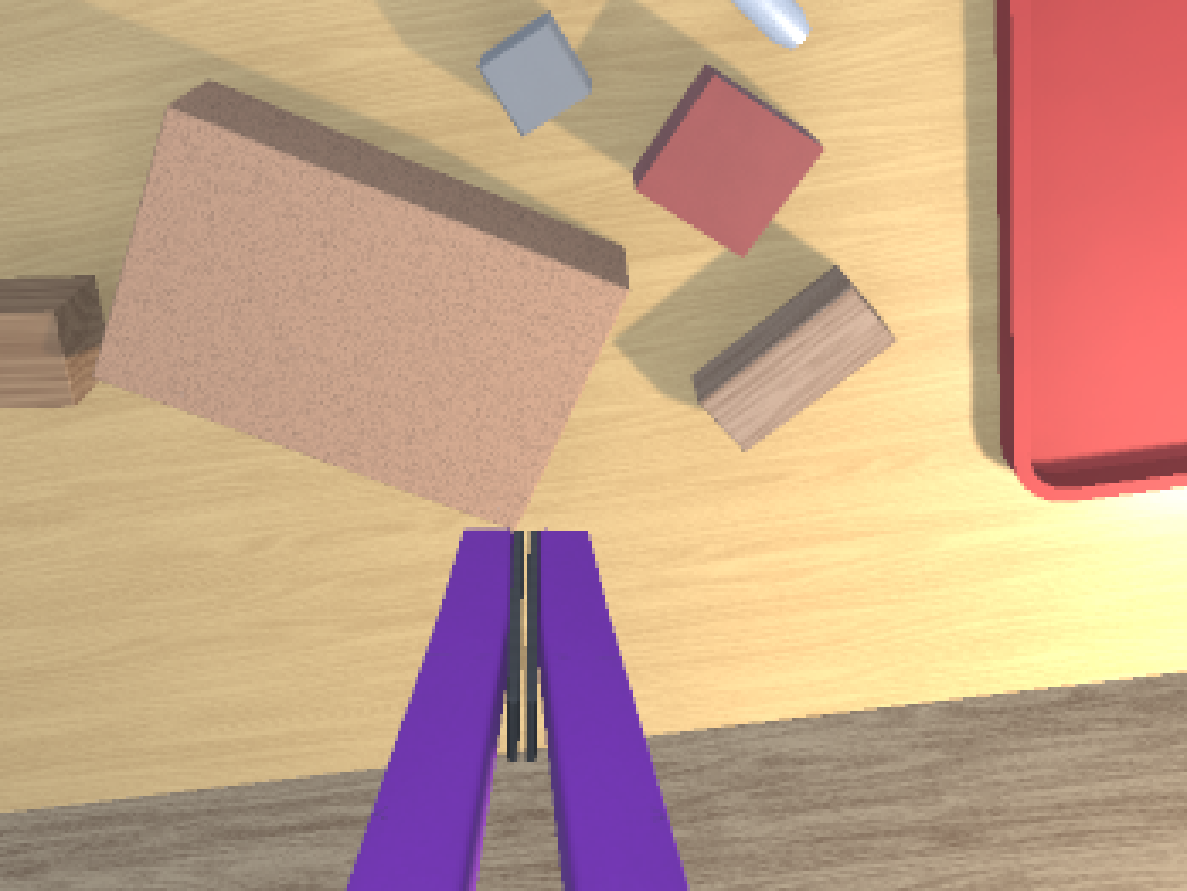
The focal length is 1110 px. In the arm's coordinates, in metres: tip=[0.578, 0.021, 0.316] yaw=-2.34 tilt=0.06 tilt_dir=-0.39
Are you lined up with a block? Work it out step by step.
Block: at (726, 161)
Going straight down, the gripper lands at: (554, 110)
Offset right in the picture: about 0.065 m
Offset up in the picture: about -0.012 m
Picture right, in the arm's axes = (cos(yaw), sin(yaw)) = (cos(-2.34), sin(-2.34)) = (-0.696, -0.718)
Picture up, in the arm's axes = (-sin(yaw), cos(yaw)) = (0.718, -0.696)
Move = offset right * picture right + offset up * picture up = 0.065 * (-0.696, -0.718) + (-0.012) * (0.718, -0.696) = (-0.054, -0.038) m
New position = tip + move = (0.578, 0.021) + (-0.054, -0.038) = (0.524, -0.017) m
Distance to move = sqrt((-0.054)^2 + (-0.038)^2) = 0.066 m
Lined up (within 0.02 m)? 0.066 >= 0.02, so no
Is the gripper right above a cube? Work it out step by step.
Cube: at (535, 73)
Going straight down, the gripper lands at: (554, 110)
Offset right in the picture: about -0.007 m
Offset up in the picture: about 0.020 m
Picture right, in the arm's axes = (cos(yaw), sin(yaw)) = (cos(-2.34), sin(-2.34)) = (-0.696, -0.718)
Picture up, in the arm's axes = (-sin(yaw), cos(yaw)) = (0.718, -0.696)
Move = offset right * picture right + offset up * picture up = -0.007 * (-0.696, -0.718) + 0.020 * (0.718, -0.696) = (0.019, -0.009) m
New position = tip + move = (0.578, 0.021) + (0.019, -0.009) = (0.597, 0.012) m
Distance to move = sqrt(0.019^2 + (-0.009)^2) = 0.021 m
Lined up (within 0.02 m)? 0.021 >= 0.02, so no
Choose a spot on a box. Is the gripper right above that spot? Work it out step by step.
Box: at (355, 304)
Going straight down, the gripper lands at: (554, 110)
Offset right in the picture: about -0.072 m
Offset up in the picture: about -0.063 m
Picture right, in the arm's axes = (cos(yaw), sin(yaw)) = (cos(-2.34), sin(-2.34)) = (-0.696, -0.718)
Picture up, in the arm's axes = (-sin(yaw), cos(yaw)) = (0.718, -0.696)
Move = offset right * picture right + offset up * picture up = -0.072 * (-0.696, -0.718) + (-0.063) * (0.718, -0.696) = (0.005, 0.096) m
New position = tip + move = (0.578, 0.021) + (0.005, 0.096) = (0.583, 0.117) m
Distance to move = sqrt(0.005^2 + 0.096^2) = 0.096 m
Lined up (within 0.02 m)? 0.096 >= 0.02, so no
